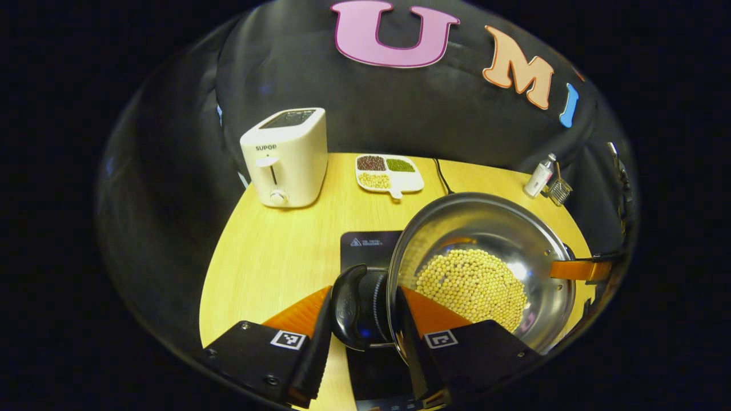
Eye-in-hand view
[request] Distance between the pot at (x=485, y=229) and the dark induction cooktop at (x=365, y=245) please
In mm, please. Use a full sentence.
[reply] The 3D distance between the pot at (x=485, y=229) and the dark induction cooktop at (x=365, y=245) comes to 158 millimeters.
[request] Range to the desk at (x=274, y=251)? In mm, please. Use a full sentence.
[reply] From the viewpoint of this photo, the desk at (x=274, y=251) is 261 millimeters away.
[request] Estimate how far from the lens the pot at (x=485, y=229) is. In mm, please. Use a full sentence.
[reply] From the viewpoint of this photo, the pot at (x=485, y=229) is 196 millimeters away.
